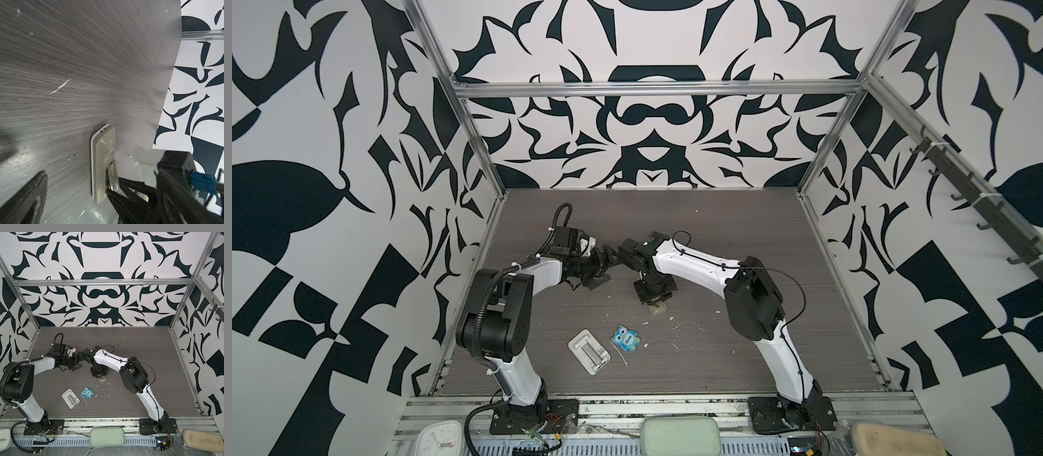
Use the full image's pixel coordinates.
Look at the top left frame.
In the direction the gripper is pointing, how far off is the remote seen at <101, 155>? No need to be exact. 3 in
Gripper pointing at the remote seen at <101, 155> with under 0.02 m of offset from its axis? no
